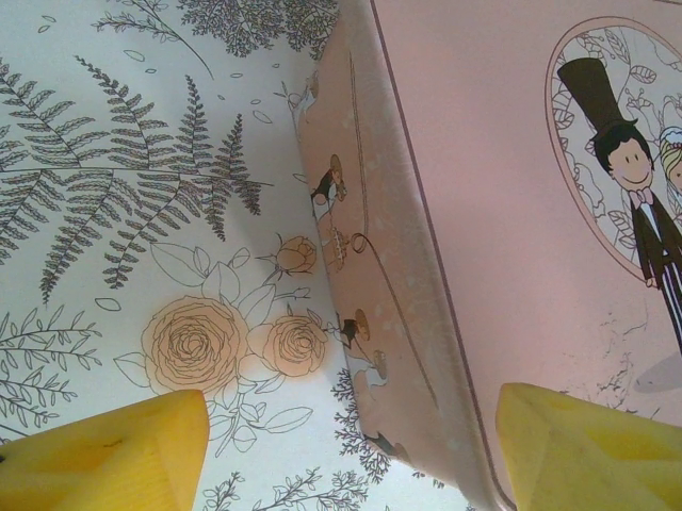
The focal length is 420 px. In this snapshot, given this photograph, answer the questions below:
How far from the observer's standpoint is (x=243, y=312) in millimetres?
175

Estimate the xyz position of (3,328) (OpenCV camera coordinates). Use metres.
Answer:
(-0.119, 0.025, 0.143)

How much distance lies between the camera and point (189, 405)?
0.282 ft

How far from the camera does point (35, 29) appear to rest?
0.555 ft

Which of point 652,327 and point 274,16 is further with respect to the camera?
point 274,16

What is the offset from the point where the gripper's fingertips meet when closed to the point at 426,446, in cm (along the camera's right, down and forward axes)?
(2.3, 2.3, 3.1)

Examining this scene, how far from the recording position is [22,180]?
0.155 m

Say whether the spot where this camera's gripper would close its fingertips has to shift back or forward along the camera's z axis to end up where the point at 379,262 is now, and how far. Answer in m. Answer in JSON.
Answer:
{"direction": "forward", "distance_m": 0.043}

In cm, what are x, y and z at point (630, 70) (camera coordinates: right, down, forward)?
(11.5, -7.5, 16.5)

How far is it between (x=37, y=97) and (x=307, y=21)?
13.2 cm

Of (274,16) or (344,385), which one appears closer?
(344,385)

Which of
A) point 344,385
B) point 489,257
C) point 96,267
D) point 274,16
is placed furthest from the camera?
point 274,16

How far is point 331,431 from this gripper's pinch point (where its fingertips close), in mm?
93

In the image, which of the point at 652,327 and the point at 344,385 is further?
the point at 344,385

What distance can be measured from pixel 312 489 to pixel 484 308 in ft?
0.367

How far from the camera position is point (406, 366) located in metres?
0.128

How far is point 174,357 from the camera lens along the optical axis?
16.1cm

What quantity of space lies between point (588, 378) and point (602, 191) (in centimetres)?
6.4

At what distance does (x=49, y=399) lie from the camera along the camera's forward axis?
5.65 inches

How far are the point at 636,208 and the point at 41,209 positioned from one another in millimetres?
219

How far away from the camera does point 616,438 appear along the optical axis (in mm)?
71

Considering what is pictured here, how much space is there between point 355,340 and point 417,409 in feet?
0.157

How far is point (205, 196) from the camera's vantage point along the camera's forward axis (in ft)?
0.589

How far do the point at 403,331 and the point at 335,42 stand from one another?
0.337 feet

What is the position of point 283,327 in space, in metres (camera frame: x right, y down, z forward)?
(-0.026, 0.031, 0.180)

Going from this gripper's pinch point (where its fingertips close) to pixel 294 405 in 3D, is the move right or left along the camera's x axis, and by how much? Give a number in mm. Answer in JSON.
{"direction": "left", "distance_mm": 23}

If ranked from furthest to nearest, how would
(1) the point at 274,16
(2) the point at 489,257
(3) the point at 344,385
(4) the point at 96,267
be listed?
(1) the point at 274,16 > (3) the point at 344,385 > (4) the point at 96,267 > (2) the point at 489,257
